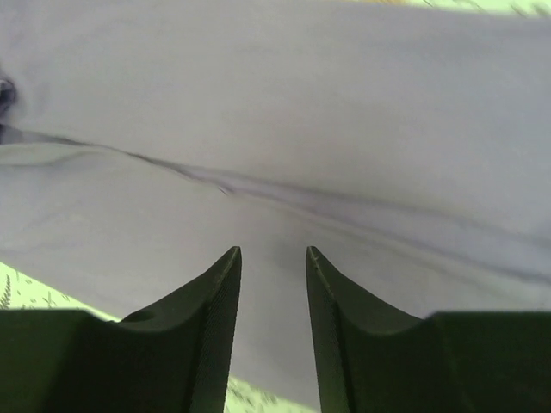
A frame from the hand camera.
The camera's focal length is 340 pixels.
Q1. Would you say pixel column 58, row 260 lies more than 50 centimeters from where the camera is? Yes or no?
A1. no

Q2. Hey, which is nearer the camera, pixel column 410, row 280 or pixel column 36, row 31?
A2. pixel column 410, row 280

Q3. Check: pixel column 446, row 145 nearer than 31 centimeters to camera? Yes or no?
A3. yes

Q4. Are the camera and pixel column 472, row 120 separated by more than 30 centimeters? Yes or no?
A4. no

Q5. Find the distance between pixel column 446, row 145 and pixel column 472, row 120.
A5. 1.8 centimeters

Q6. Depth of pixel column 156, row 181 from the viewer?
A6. 23.1 centimeters

